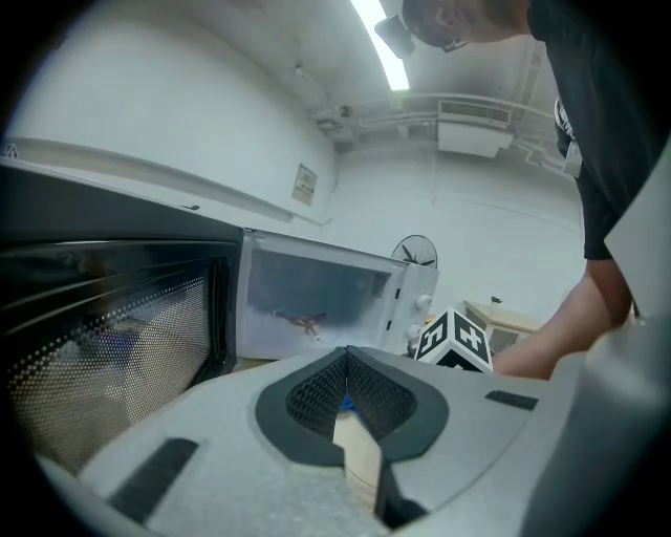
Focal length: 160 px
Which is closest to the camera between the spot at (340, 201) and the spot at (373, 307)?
The spot at (373, 307).
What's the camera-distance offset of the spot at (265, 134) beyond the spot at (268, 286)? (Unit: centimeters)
Around 99 centimeters.
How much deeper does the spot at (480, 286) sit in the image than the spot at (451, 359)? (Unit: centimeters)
Around 160 centimeters.
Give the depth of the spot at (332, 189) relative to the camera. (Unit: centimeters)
Around 279 centimeters.
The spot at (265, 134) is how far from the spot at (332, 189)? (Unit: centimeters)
Around 153 centimeters.
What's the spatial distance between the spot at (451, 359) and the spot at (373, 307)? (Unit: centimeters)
Around 26 centimeters.
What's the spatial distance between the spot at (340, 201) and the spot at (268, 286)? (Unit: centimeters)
Around 258 centimeters.
